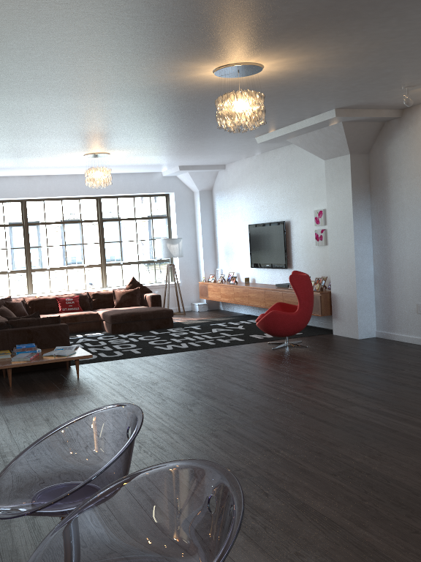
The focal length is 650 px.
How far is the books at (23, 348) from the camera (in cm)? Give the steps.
Edges: (12, 350), (37, 349)
Physical size ≈ 30.7 cm
Apparent size = √((37 − 12)² + (350 − 349)²) = 25 px
Depth = focal length × physical size ÷ apparent size = 650 × 30.7 ÷ 25 = 798.2 cm
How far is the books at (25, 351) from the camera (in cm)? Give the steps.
Edges: (12, 351), (41, 350)
Physical size ≈ 35.6 cm
Apparent size = √((41 − 12)² + (351 − 350)²) = 29 px
Depth = focal length × physical size ÷ apparent size = 650 × 35.6 ÷ 29 = 797.9 cm
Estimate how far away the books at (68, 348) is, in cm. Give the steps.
Edges: (54, 348), (78, 347)
Physical size ≈ 29.5 cm
Apparent size = √((78 − 54)² + (348 − 347)²) = 24 px
Depth = focal length × physical size ÷ apparent size = 650 × 29.5 ÷ 24 = 799.0 cm
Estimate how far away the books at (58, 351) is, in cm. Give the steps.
Edges: (43, 354), (75, 352)
Physical size ≈ 38.1 cm
Apparent size = √((75 − 43)² + (354 − 352)²) = 32 px
Depth = focal length × physical size ÷ apparent size = 650 × 38.1 ÷ 32 = 773.9 cm
